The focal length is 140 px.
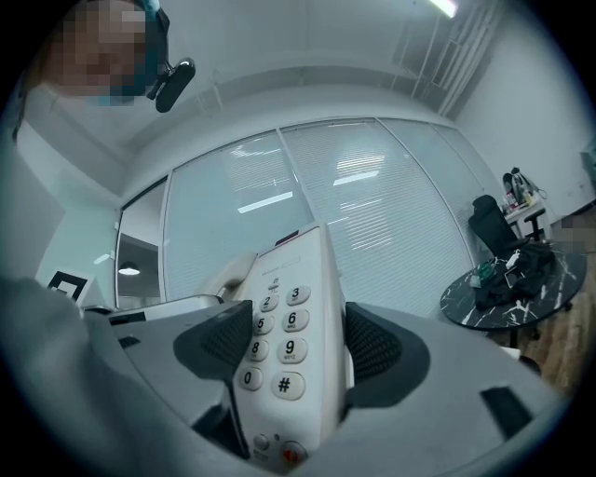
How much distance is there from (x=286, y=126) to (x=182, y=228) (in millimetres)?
1175

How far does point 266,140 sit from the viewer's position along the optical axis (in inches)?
40.54

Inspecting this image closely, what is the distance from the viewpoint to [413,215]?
76.6cm

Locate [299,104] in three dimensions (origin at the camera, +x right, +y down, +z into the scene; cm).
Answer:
(-0.2, -143.0, 120.8)

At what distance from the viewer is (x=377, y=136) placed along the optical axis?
40.57 inches

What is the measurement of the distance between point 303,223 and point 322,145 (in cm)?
68.9

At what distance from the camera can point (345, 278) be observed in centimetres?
67.2

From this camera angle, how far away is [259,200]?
2.744 feet

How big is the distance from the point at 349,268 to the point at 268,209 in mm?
563

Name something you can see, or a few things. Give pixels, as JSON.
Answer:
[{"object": "telephone", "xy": [283, 326]}]

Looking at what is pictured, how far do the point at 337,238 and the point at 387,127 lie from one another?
4.494 feet

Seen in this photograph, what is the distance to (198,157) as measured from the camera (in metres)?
1.013

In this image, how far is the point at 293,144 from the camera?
100.1 cm

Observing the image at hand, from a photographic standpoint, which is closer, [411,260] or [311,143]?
[411,260]

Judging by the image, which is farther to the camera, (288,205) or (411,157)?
(411,157)

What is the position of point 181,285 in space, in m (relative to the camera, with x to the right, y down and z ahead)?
(-0.721, 0.306, 0.678)

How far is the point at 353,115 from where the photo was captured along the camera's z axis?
1.108m

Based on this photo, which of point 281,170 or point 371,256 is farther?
point 281,170
